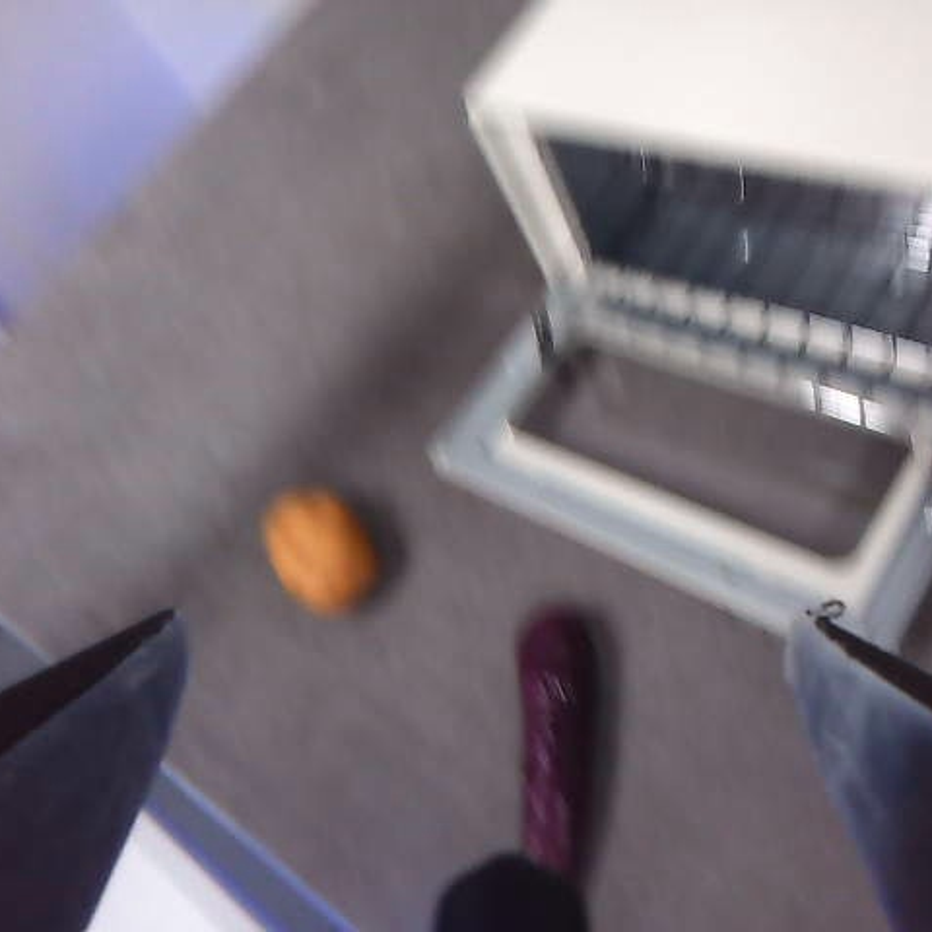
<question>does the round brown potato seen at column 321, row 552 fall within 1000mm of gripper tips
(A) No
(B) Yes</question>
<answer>(B)</answer>
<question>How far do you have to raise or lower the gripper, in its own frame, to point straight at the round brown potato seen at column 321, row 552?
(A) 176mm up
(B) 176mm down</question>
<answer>(B)</answer>
